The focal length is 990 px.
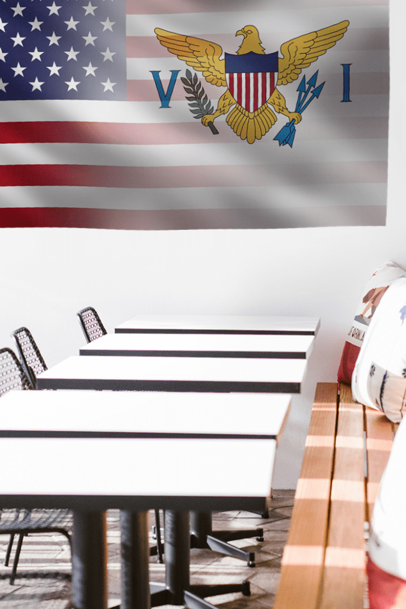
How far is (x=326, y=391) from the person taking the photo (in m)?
4.79

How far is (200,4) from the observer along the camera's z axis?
17.0 ft

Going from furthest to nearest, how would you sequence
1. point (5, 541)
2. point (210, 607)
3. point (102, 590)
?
point (5, 541)
point (210, 607)
point (102, 590)

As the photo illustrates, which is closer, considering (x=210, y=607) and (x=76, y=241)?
(x=210, y=607)

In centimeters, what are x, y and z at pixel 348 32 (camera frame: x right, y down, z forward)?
(75, -141, 508)

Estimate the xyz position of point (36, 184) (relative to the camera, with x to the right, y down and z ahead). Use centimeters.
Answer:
(-91, -66, 539)

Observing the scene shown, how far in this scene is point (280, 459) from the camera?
17.7ft

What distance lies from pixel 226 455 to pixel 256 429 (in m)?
0.27

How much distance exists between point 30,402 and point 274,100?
257 cm

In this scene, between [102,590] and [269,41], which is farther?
[269,41]

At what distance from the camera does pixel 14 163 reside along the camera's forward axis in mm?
5394

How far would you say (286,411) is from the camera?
3.01 m

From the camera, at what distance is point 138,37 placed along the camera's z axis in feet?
17.2

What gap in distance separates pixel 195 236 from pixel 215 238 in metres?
0.11

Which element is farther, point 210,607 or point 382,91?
point 382,91

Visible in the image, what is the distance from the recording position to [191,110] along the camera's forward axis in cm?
522

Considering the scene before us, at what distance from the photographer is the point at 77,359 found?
4012 mm

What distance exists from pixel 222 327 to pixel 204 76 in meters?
1.42

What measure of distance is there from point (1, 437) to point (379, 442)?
5.19 feet

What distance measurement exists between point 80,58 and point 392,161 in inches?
69.1

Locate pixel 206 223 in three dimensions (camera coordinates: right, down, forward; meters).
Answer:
(0.02, -0.43, 5.27)

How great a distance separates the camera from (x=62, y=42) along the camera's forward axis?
5299mm

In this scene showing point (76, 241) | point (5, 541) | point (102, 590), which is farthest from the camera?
point (76, 241)
